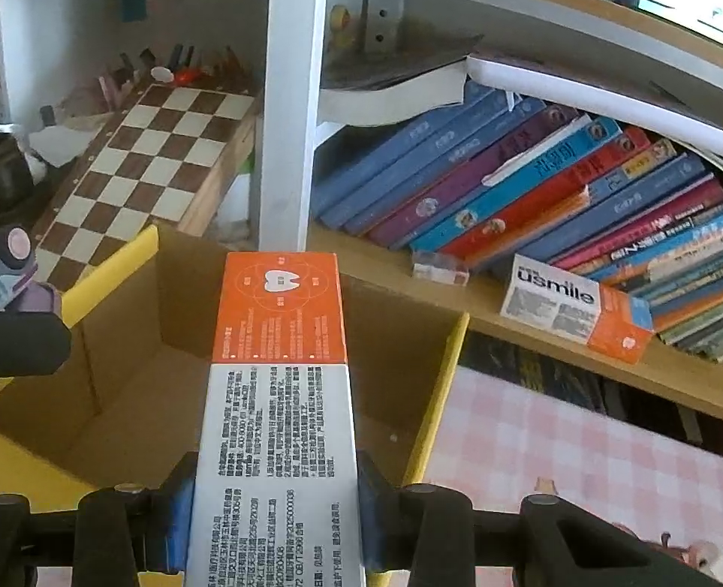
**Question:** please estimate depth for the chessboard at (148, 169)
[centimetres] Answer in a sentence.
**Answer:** Seen from the camera, the chessboard at (148, 169) lies at a depth of 48.0 centimetres.

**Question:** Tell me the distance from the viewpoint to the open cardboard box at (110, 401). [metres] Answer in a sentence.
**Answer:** In camera coordinates, the open cardboard box at (110, 401) has a depth of 0.397 metres.

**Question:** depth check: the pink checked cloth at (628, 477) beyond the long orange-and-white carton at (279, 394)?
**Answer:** Yes

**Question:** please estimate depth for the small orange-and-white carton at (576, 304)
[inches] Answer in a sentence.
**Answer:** From the lens, the small orange-and-white carton at (576, 304) is about 18.8 inches away.

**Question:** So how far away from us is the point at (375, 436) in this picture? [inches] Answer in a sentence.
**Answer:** Looking through the camera, the point at (375, 436) is about 16.4 inches away.

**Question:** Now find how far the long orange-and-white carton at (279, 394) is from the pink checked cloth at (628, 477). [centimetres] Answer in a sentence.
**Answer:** Measured in 3D, the distance from the pink checked cloth at (628, 477) to the long orange-and-white carton at (279, 394) is 40.0 centimetres.

